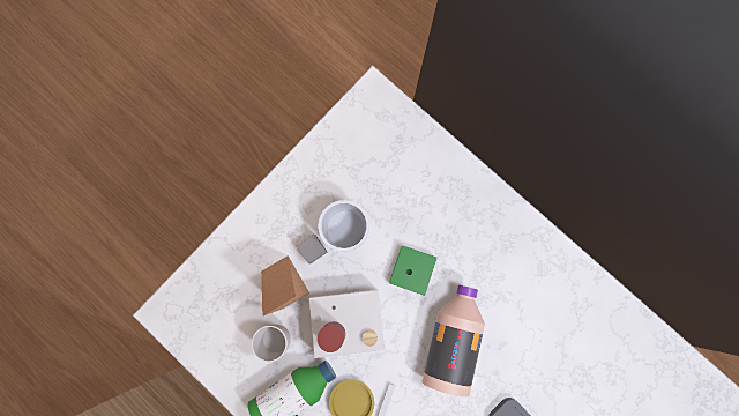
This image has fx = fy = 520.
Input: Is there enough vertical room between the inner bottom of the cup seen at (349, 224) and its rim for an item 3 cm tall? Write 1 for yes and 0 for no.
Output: 1
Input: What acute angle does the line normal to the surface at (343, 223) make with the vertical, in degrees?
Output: 0 deg
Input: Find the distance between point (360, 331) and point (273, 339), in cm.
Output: 14 cm
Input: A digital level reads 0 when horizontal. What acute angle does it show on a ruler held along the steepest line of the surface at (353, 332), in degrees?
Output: 0 deg
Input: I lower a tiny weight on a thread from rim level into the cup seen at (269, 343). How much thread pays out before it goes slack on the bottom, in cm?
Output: 6 cm
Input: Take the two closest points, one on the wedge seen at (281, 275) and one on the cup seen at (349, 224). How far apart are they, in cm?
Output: 6 cm
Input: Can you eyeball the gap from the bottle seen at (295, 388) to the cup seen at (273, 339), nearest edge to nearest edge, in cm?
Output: 3 cm
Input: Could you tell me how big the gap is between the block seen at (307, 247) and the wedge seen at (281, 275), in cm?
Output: 2 cm
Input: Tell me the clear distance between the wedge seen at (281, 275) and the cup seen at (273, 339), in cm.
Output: 2 cm
